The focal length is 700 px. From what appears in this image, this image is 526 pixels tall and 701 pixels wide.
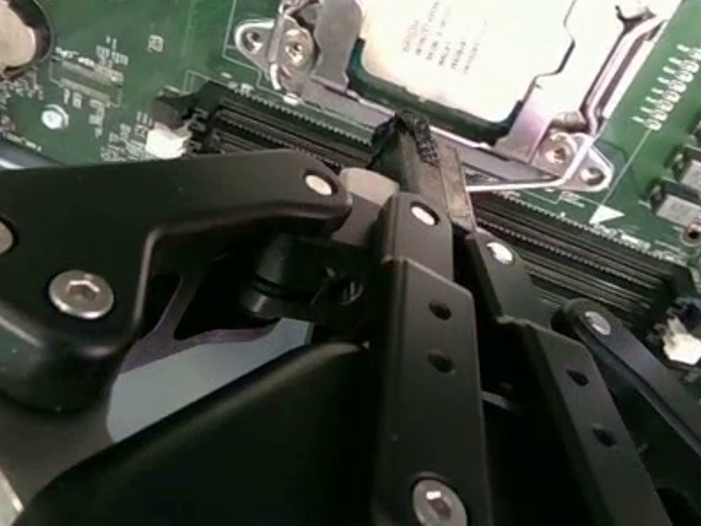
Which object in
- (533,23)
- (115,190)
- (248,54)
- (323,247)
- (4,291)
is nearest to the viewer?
(4,291)

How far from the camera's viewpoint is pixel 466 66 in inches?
6.41

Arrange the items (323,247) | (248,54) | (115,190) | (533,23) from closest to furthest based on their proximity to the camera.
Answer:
(115,190), (323,247), (533,23), (248,54)

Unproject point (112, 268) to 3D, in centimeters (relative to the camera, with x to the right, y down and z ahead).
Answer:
(-2.7, 0.1, 7.9)

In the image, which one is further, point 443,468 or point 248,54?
point 248,54

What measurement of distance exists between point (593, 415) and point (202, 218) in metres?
0.06

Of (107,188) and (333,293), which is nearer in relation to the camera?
(107,188)

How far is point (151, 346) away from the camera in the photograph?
99 mm

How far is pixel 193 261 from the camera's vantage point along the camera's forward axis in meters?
0.10

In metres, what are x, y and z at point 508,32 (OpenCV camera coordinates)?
(0.036, -0.052, 0.156)

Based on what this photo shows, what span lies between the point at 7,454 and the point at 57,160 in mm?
169

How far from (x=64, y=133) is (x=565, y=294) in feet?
0.52

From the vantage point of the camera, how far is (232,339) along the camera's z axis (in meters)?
0.12

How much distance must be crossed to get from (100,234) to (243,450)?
1.22 inches

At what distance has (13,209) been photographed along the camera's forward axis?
8.0 centimetres

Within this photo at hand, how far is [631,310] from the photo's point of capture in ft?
0.66

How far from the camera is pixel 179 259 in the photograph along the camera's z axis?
0.311 feet

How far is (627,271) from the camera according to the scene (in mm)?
195

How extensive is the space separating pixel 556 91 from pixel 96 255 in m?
0.12

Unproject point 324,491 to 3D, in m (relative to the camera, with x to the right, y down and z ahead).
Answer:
(-0.003, 0.023, 0.072)

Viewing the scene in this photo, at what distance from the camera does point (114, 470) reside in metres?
0.06

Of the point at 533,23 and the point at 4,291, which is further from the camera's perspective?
the point at 533,23

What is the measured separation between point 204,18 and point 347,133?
0.05 m
